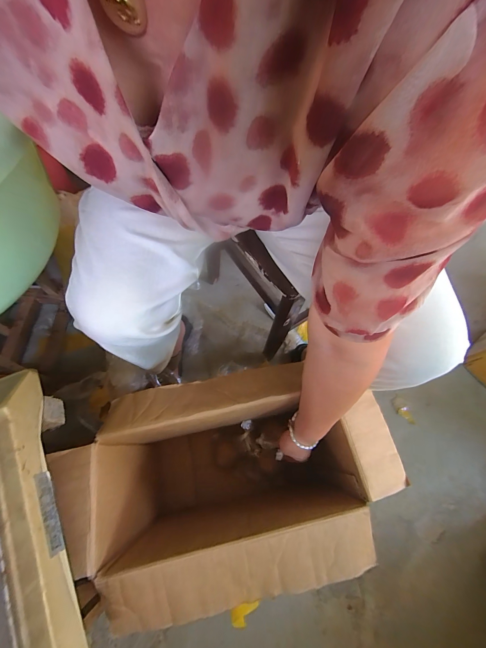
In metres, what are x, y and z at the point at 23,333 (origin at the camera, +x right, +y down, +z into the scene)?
(-0.654, 0.027, 0.779)

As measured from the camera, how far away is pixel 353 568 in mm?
355

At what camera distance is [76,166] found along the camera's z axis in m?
0.199

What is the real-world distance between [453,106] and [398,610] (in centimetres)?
86.2

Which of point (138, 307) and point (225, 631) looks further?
point (225, 631)

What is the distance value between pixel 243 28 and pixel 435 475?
35.16 inches

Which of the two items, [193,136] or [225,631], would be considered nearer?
[193,136]

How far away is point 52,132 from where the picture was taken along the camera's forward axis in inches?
7.19

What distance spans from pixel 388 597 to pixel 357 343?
0.686 meters

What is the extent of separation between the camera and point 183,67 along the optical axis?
0.142m

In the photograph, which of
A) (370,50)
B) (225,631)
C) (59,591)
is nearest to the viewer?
(370,50)

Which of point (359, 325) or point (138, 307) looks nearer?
point (359, 325)

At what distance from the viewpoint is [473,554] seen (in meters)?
0.575

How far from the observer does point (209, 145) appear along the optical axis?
168 millimetres

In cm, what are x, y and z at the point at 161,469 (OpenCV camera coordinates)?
(-19.4, 34.5, 62.2)

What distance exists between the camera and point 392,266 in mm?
173

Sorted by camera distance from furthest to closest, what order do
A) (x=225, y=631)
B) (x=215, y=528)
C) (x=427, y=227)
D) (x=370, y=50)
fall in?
(x=225, y=631) → (x=215, y=528) → (x=427, y=227) → (x=370, y=50)

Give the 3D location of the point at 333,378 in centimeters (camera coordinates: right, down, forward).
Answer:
(10.4, 6.3, 30.2)

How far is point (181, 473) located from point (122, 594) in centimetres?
29.6

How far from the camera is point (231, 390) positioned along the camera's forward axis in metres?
0.448

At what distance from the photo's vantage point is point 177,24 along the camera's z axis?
13.5cm

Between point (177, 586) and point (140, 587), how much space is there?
46 mm

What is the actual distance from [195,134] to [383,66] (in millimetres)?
111
